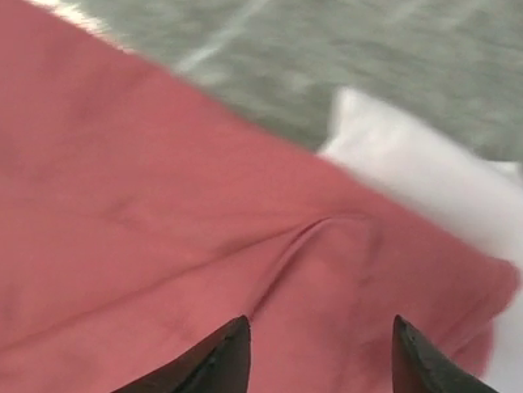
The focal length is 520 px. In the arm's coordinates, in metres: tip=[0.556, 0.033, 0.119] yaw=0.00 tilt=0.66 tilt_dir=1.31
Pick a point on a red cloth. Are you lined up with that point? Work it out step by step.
Red cloth: at (98, 216)
Spot straight below the gripper: (294, 274)
Error right in the image ~ -0.078 m
Error up in the image ~ 0.023 m
Image right, in the arm's axes = (cos(yaw), sin(yaw)) = (cos(0.00), sin(0.00)) = (1.000, 0.000)
Image up, in the arm's axes = (-sin(yaw), cos(yaw)) = (0.000, 1.000)
Move = error right * image right + error up * image up = -0.078 * (1.000, 0.000) + 0.023 * (0.000, 1.000) = (-0.078, 0.023) m
New position = tip + move = (0.556, 0.033) + (-0.078, 0.023) = (0.478, 0.056) m
Length of the move = sqrt((-0.078)**2 + 0.023**2) = 0.081 m
Lined up (within 0.02 m)? 0.081 >= 0.02, so no
